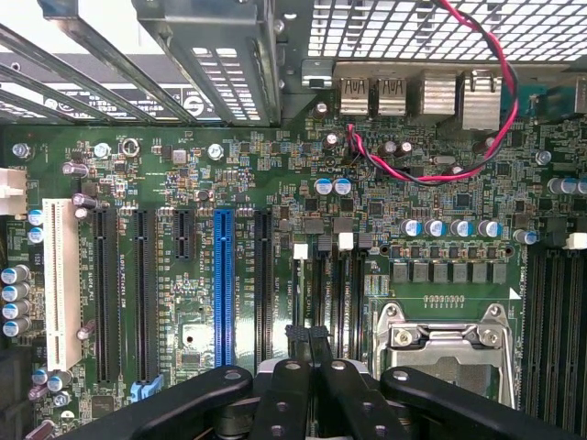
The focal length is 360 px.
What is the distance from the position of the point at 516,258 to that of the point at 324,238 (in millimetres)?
107

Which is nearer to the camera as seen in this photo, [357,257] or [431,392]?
[431,392]

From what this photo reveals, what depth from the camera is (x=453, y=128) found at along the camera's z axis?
0.167m

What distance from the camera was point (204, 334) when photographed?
0.191 metres

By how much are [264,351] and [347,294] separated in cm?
5.3

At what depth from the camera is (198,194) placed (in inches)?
7.24

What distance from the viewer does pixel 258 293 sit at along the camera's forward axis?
18.8 cm

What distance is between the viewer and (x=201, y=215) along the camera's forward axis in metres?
0.188

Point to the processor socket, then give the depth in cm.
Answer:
[449, 339], 18.6 cm

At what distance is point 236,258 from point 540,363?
17.3 cm

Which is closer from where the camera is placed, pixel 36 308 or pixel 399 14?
pixel 399 14

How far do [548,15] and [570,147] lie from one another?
0.104 meters

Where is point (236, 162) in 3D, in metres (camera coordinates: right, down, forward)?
(-0.029, -0.032, 0.186)

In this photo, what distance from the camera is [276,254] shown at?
0.188 meters

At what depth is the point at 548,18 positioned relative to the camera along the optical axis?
0.114 metres

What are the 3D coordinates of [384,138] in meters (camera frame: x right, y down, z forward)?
(0.047, -0.044, 0.186)

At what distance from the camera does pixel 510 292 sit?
0.191 meters
